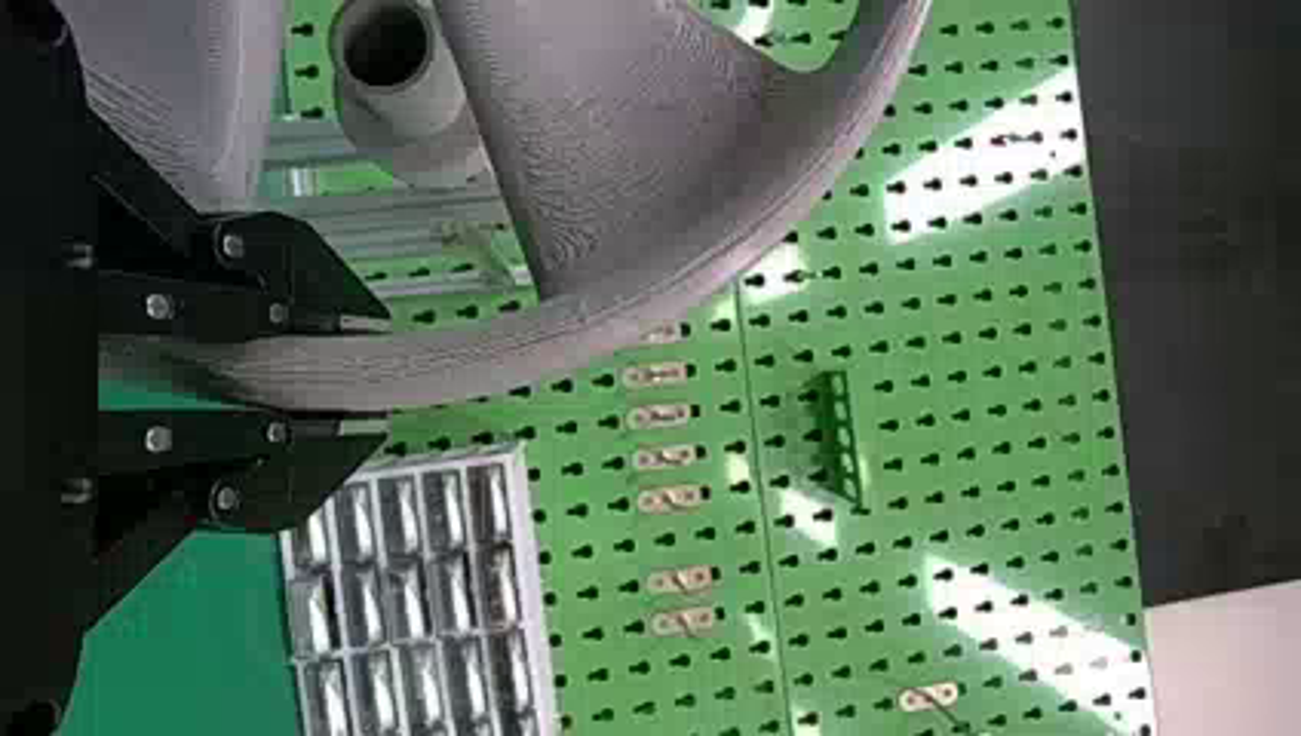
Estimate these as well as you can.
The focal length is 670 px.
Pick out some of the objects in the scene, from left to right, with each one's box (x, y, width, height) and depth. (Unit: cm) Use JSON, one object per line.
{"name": "green plastic rack", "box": [64, 0, 1090, 736], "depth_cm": 82.1}
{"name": "gray plastic cylinder", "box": [331, 0, 157, 187], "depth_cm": 22.9}

